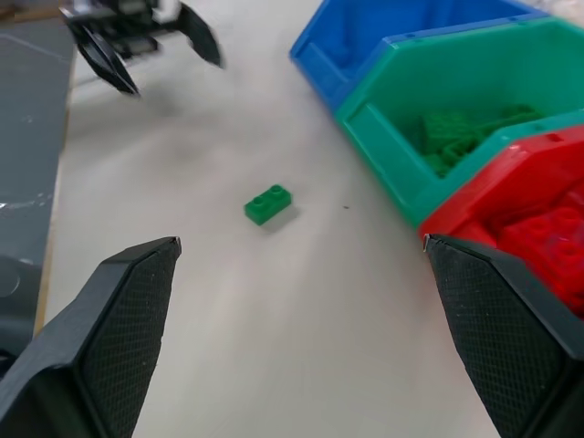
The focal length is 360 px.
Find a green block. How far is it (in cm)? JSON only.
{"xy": [275, 200], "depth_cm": 24.7}
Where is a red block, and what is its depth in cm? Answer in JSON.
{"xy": [499, 200], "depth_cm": 16.9}
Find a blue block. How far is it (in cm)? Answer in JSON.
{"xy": [348, 36], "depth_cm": 33.9}
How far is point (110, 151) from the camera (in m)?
0.303
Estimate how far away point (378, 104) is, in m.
0.247
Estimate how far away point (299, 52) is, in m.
0.323
